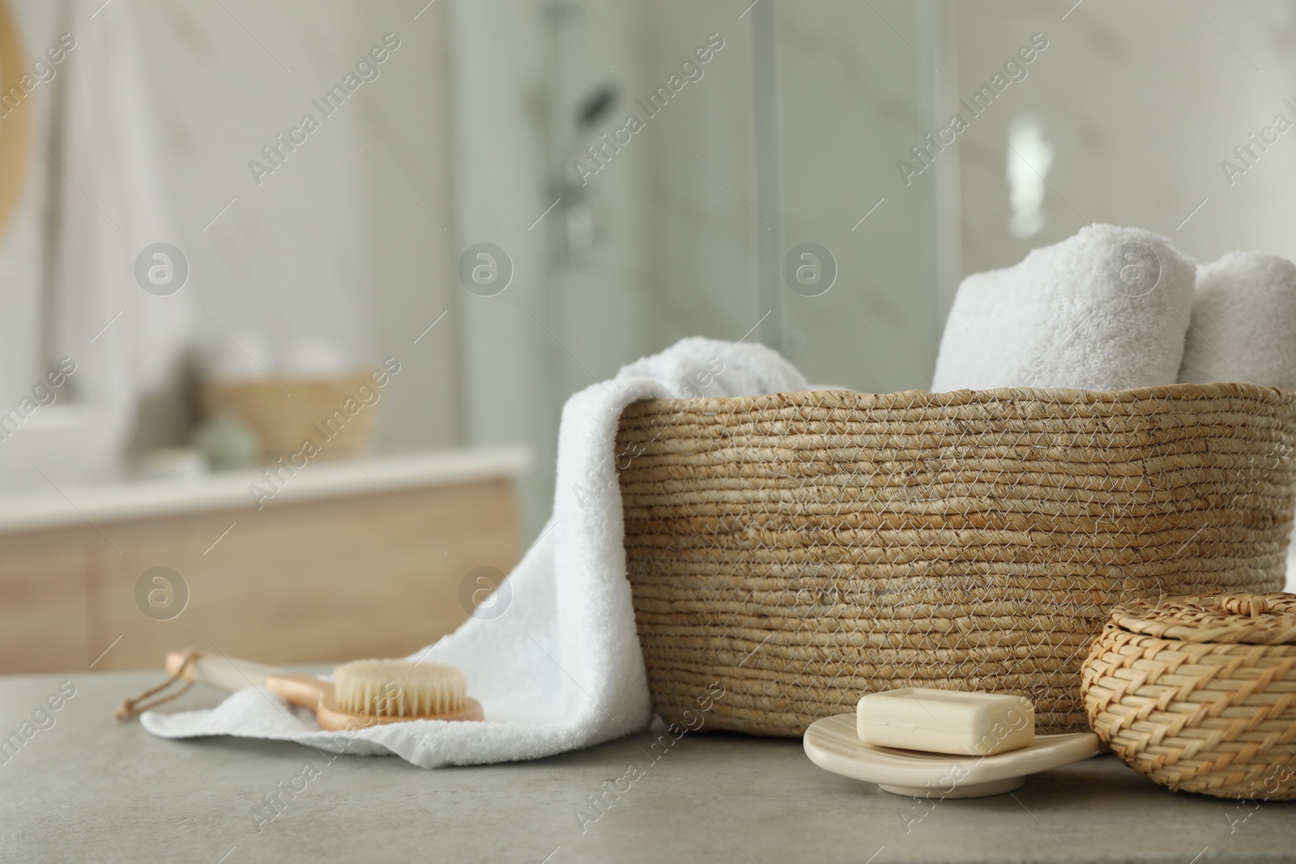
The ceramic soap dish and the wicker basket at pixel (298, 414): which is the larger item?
The wicker basket
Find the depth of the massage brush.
93.3 centimeters
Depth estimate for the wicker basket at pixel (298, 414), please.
234.0 centimeters
